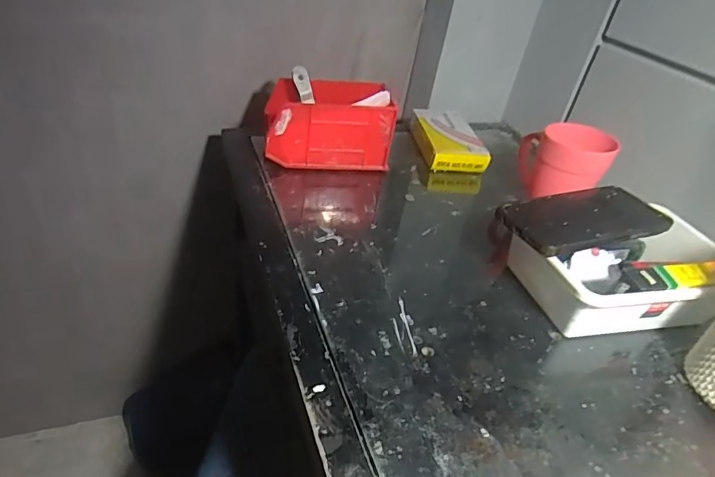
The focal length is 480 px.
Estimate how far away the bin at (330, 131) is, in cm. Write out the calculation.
Endpoints: (265, 124), (395, 124)
Real size ~ 17.8 cm
Size in pixels = 395 - 265 = 130 px
Distance from the camera = focal length * real size / size in pixels = 480 * 17.8 / 130 = 65.7 cm
